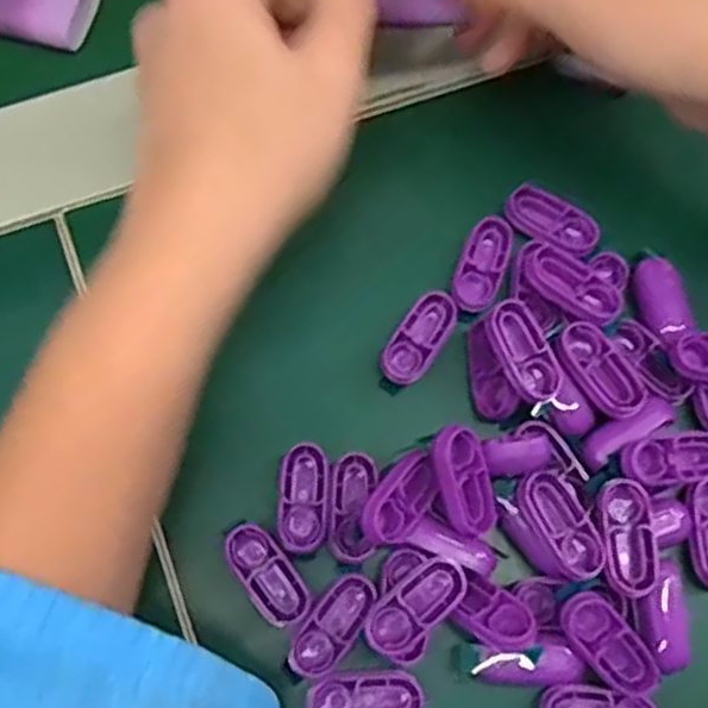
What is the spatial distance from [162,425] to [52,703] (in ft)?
0.23

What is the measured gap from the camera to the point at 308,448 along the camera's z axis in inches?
10.73

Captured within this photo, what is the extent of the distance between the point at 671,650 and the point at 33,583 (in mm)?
183

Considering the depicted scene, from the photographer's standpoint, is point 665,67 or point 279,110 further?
point 665,67

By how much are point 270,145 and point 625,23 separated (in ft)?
0.36

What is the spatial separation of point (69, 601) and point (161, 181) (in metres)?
0.11

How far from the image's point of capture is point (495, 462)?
263 mm

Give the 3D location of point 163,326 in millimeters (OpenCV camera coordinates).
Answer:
(-50, -7, 221)

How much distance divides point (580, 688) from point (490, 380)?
0.10 m

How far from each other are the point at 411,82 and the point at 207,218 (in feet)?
0.44

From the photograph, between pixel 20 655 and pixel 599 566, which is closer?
pixel 20 655

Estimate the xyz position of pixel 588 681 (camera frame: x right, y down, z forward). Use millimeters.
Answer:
(70, 97, 256)

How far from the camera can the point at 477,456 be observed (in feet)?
0.86

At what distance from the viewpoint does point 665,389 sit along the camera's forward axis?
28.5 cm

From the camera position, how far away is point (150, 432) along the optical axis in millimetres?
216

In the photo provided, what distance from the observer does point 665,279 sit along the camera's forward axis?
29.5cm

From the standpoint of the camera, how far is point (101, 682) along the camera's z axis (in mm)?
194

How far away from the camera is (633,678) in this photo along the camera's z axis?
254 mm

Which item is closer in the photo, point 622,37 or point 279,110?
point 279,110

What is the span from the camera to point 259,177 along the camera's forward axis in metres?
0.23

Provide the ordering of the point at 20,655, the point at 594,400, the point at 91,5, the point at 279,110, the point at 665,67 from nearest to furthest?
the point at 20,655
the point at 279,110
the point at 665,67
the point at 594,400
the point at 91,5

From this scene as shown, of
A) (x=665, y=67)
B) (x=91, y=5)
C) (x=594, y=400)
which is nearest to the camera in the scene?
(x=665, y=67)

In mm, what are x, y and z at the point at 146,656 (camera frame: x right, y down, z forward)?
(-50, 72, 201)
